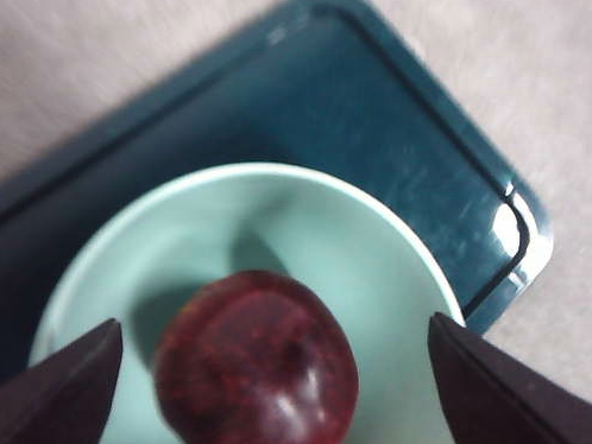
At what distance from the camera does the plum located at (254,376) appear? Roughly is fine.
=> It's about 15 cm away.
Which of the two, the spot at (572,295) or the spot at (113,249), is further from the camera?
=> My answer is the spot at (572,295).
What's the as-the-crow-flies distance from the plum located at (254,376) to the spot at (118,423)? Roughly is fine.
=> 7 cm
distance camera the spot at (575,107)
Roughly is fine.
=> Looks like 28 cm.
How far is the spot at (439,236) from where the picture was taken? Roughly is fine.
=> Close to 24 cm.
